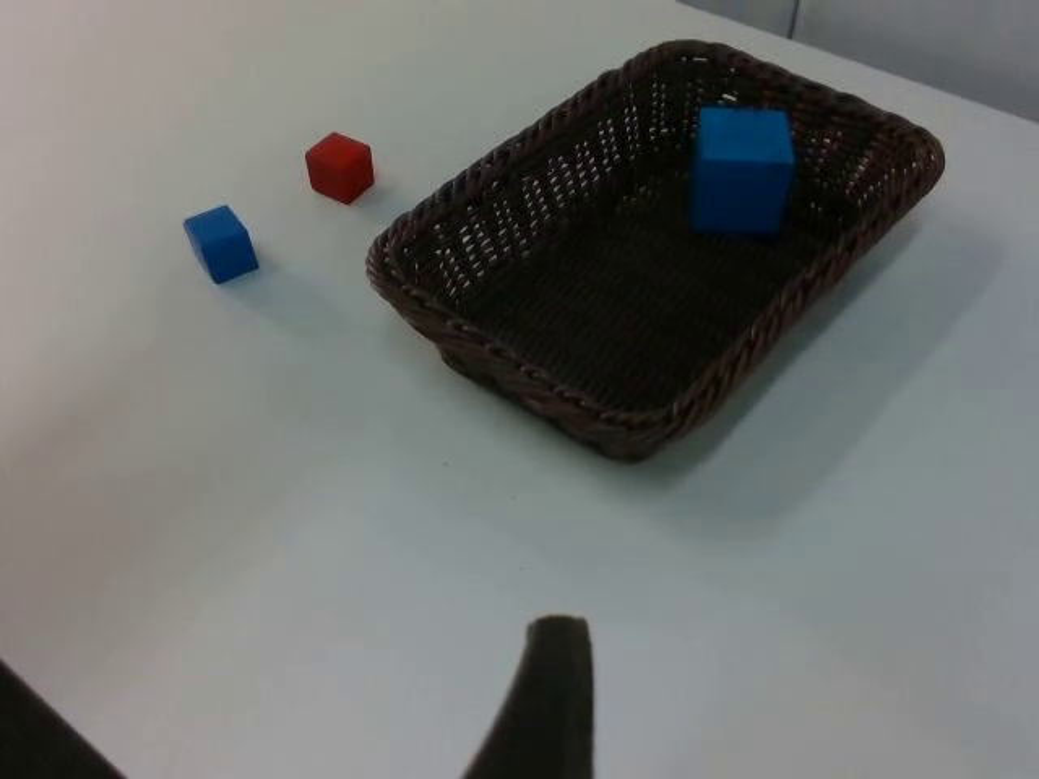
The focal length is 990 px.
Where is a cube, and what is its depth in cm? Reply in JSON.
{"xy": [741, 177], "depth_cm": 54.7}
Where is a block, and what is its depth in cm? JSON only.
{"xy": [341, 169], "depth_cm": 61.0}
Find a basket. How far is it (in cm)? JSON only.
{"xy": [557, 276], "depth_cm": 56.7}
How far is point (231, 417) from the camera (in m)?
0.514
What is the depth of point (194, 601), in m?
0.443
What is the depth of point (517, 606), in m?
0.439
